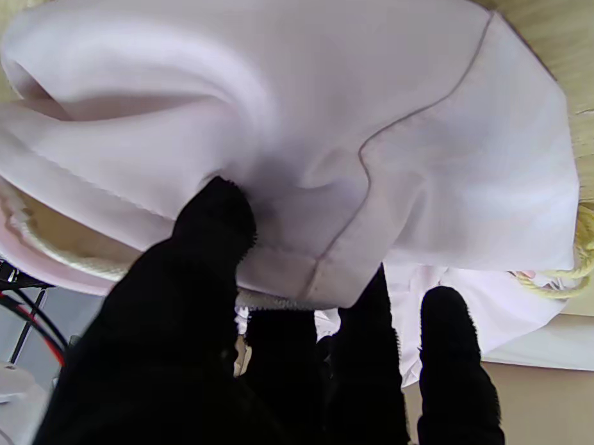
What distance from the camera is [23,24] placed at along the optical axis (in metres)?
0.126

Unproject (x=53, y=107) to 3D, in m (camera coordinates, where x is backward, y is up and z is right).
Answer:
(-0.137, 0.045, -0.096)

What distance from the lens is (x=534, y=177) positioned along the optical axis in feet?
0.467

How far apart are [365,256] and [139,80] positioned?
101 mm

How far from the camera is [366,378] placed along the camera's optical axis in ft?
0.372

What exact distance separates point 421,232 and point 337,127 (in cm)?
5.9

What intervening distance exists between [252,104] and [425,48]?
0.189 feet

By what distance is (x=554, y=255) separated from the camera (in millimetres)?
169

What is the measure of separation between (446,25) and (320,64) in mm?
42

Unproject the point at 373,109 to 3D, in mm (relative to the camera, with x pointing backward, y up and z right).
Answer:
(-118, 38, 26)

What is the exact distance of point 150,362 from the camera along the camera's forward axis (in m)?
0.055

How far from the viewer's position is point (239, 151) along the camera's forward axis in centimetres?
12.1

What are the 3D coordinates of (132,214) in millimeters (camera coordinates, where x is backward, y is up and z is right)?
(-133, 3, -63)

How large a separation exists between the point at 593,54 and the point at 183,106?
0.150 metres

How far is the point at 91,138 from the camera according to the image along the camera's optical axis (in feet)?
0.410

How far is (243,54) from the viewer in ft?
0.352

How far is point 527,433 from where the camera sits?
0.425 m

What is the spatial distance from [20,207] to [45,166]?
28mm
